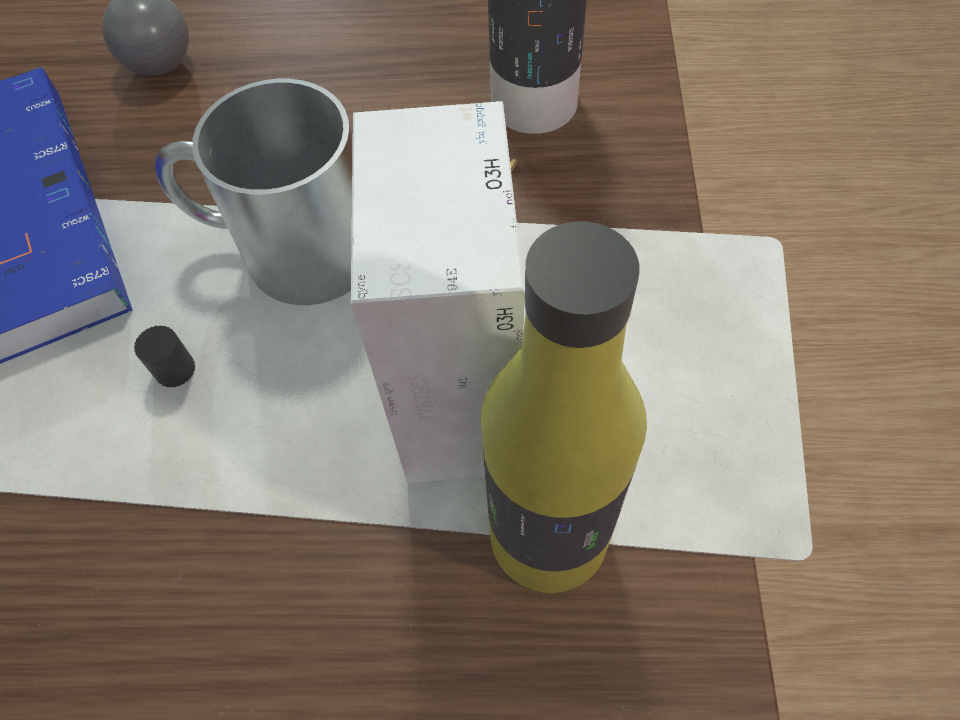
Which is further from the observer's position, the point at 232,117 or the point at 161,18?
the point at 161,18

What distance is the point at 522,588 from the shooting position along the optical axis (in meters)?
0.405

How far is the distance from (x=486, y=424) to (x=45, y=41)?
535mm

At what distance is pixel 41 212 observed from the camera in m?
0.501

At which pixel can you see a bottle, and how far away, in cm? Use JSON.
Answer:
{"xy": [564, 412], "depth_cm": 25.5}

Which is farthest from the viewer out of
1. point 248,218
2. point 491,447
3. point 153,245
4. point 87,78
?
point 87,78

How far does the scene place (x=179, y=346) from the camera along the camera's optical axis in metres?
0.450

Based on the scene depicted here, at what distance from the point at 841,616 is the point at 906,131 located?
0.866 m

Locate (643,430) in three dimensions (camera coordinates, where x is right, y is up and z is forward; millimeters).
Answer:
(58, -25, 289)

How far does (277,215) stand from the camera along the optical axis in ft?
1.371

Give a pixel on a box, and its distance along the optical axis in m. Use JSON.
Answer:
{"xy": [435, 275], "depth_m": 0.285}

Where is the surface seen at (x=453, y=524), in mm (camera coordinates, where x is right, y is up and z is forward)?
(-14, -85, 421)

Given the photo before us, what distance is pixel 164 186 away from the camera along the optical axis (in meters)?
0.465

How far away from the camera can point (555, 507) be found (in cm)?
29.3

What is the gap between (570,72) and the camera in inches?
20.47

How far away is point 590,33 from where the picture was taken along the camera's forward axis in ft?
1.972

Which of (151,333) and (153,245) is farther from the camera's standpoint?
(153,245)

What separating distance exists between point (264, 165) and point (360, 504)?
0.211 meters
